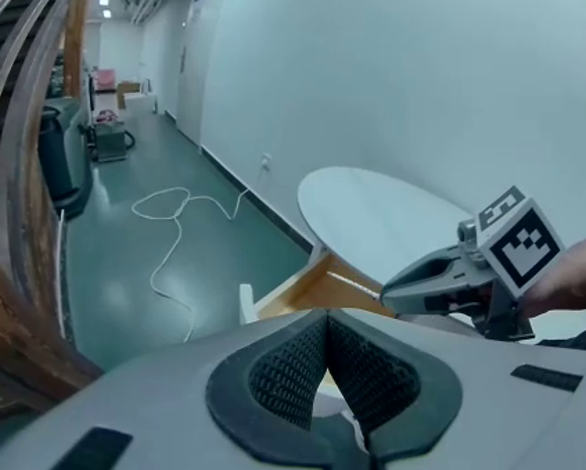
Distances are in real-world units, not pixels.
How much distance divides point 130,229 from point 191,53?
7.245 ft

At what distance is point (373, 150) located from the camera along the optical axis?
0.843 metres

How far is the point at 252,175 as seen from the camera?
1.608m

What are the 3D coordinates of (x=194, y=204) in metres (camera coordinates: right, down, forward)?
(-0.757, -0.219, 1.547)

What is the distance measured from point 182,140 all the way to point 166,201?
4.723 ft

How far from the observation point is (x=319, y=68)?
0.876 m

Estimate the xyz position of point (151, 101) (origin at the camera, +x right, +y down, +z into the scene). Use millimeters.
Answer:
(-3175, -2747, 3633)

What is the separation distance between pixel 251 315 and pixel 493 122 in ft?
2.969

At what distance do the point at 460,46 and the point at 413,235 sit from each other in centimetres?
73.8

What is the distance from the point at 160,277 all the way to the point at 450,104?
154.0 centimetres

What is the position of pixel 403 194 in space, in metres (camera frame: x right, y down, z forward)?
(0.353, -0.123, 0.601)

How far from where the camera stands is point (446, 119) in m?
0.576

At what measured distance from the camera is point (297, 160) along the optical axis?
1.207m

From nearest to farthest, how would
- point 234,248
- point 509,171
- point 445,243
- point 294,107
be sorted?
point 445,243 < point 509,171 < point 294,107 < point 234,248

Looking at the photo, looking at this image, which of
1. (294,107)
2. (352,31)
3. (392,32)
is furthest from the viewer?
(294,107)

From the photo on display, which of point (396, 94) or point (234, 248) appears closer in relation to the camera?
point (396, 94)

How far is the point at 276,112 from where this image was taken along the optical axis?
120.2 centimetres

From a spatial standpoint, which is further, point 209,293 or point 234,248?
point 234,248

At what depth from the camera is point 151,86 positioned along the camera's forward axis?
3.793m

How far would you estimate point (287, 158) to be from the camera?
49.70 inches

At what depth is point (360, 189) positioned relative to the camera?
0.562m

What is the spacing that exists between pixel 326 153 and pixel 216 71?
4.947 feet
